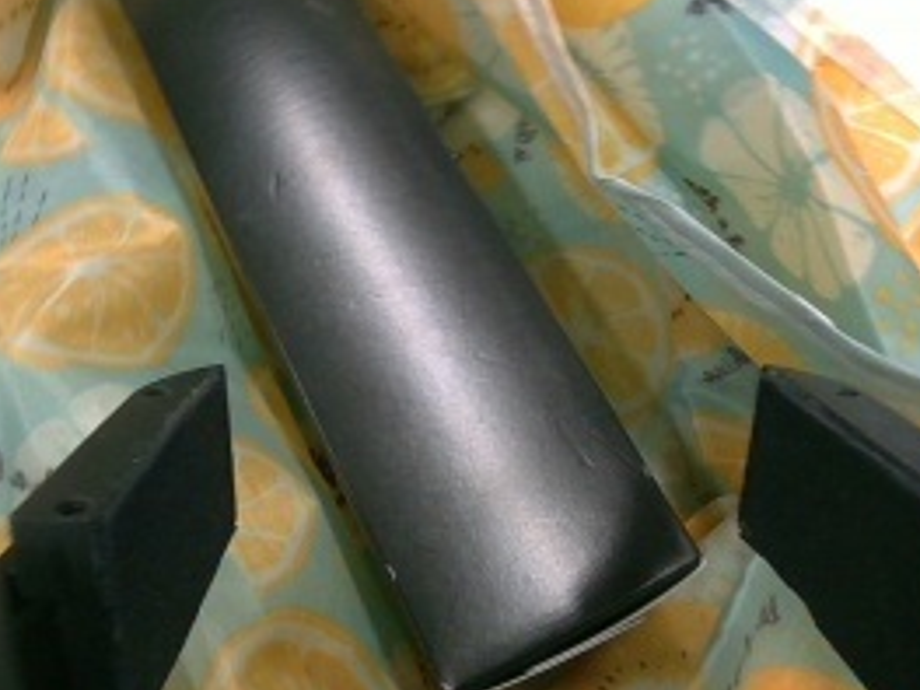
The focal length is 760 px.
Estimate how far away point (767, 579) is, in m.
0.13
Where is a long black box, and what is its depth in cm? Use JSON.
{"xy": [421, 313], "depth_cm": 13.7}
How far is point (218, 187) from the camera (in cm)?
14.7
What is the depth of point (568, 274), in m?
0.19
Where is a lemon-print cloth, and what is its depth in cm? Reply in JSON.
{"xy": [54, 274], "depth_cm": 15.1}
